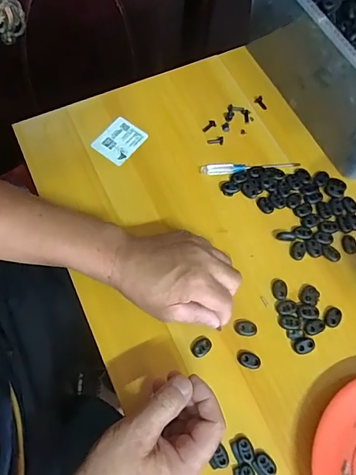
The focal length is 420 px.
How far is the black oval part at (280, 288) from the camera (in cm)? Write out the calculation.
Opposite edges: (278, 279), (278, 300)
Real size ≈ 2.3 cm
Size in pixels = 300 − 279 = 21 px
Depth = focal length × real size ÷ size in pixels = 420 × 2.3 ÷ 21 = 46.0 cm
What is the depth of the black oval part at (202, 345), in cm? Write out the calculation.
Opposite edges: (190, 346), (211, 346)
Real size ≈ 2.2 cm
Size in pixels = 211 − 190 = 21 px
Depth = focal length × real size ÷ size in pixels = 420 × 2.2 ÷ 21 = 44.0 cm
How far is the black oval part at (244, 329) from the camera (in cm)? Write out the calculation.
Opposite edges: (233, 327), (256, 327)
Real size ≈ 2.4 cm
Size in pixels = 256 − 233 = 23 px
Depth = focal length × real size ÷ size in pixels = 420 × 2.4 ÷ 23 = 43.8 cm
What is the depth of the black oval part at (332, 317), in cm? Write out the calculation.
Opposite edges: (332, 306), (332, 328)
Real size ≈ 2.2 cm
Size in pixels = 328 − 306 = 22 px
Depth = focal length × real size ÷ size in pixels = 420 × 2.2 ÷ 22 = 42.0 cm
